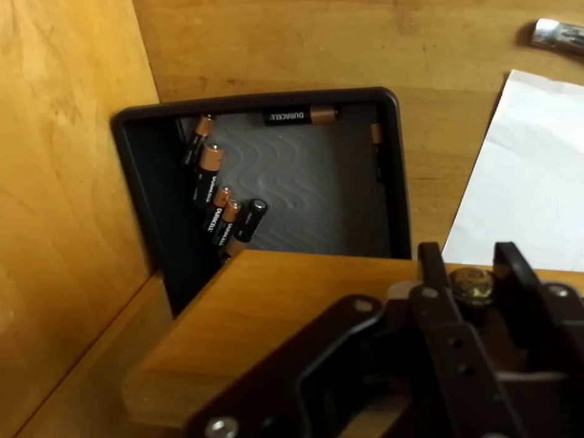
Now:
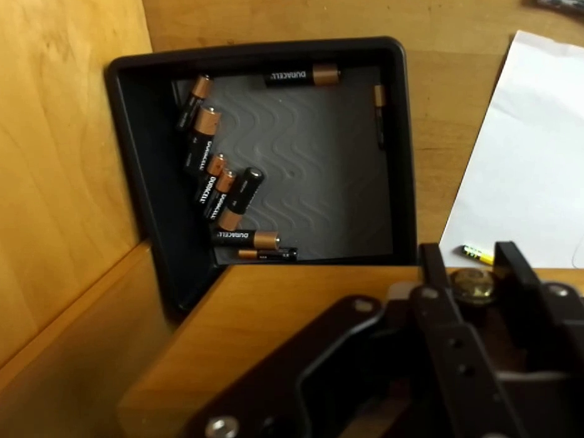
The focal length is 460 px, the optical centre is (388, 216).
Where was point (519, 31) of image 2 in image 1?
[513, 70]
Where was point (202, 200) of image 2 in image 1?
[209, 229]
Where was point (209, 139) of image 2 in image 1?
[214, 174]
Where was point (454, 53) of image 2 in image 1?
[449, 90]
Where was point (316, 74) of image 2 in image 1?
[313, 114]
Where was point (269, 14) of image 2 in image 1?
[267, 55]
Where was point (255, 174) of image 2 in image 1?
[259, 206]
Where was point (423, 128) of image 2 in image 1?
[420, 159]
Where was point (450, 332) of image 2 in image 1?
on the gripper
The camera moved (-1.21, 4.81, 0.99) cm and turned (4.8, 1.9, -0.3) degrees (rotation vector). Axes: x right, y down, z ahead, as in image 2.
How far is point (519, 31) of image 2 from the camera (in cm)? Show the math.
In image 1: (513, 70)
Lens distortion: small
Without the rotation = (513, 70) rotated by (-4.8, -1.9, 0.3) degrees = (495, 113)
Disparity in y = 113 - 31 = 82 px
Pixels from centre = 113 - 216 = -103 px
Depth = (focal length × move down - pixels from centre × move ahead) / disparity = (460 × 4.81 - (-103) × 0.99) / 82 = (2212.6 - (-101.97)) / 82 = 2314.57 / 82 = 28.2 cm
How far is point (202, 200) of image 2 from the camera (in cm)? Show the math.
In image 1: (209, 229)
Lens distortion: small
Without the rotation = (209, 229) rotated by (-4.8, -1.9, 0.3) degrees = (190, 267)
Disparity in y = 267 - 200 = 67 px
Pixels from centre = 267 - 216 = 51 px
Depth = (focal length × move down - pixels from centre × move ahead) / disparity = (460 × 4.81 - 51 × 0.99) / 67 = (2212.6 - 50.49) / 67 = 2162.11 / 67 = 32.3 cm
